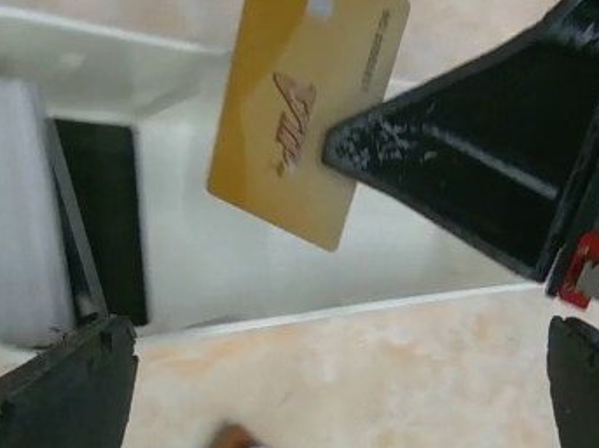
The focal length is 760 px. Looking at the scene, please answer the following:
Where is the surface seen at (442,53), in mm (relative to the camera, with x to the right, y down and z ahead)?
(97, -115, 506)

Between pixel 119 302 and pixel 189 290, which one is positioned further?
pixel 189 290

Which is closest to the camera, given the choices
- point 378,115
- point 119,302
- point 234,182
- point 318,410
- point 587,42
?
point 587,42

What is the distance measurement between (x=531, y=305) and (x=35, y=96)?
1.241ft

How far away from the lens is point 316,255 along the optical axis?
387 mm

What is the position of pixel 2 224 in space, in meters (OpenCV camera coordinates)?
(-0.088, 0.000, 0.229)

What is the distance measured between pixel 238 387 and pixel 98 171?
0.374ft

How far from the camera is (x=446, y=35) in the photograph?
51.2 cm

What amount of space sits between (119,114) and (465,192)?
0.174 metres

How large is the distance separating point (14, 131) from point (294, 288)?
172 millimetres

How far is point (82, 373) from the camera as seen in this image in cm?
12.2

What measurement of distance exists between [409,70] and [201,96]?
19.0 cm

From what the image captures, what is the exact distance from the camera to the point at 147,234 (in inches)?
12.79

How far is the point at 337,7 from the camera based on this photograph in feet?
0.724

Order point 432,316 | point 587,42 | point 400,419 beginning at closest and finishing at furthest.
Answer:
point 587,42
point 400,419
point 432,316

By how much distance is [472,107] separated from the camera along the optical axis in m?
0.199

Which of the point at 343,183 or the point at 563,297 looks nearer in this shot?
the point at 563,297

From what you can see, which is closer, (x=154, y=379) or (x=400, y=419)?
(x=154, y=379)

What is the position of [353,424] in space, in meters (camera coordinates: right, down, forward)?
(0.028, 0.103, 0.385)

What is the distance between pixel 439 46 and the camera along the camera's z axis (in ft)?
1.650

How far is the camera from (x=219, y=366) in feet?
1.110

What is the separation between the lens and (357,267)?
406 mm

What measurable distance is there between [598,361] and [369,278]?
29.3cm
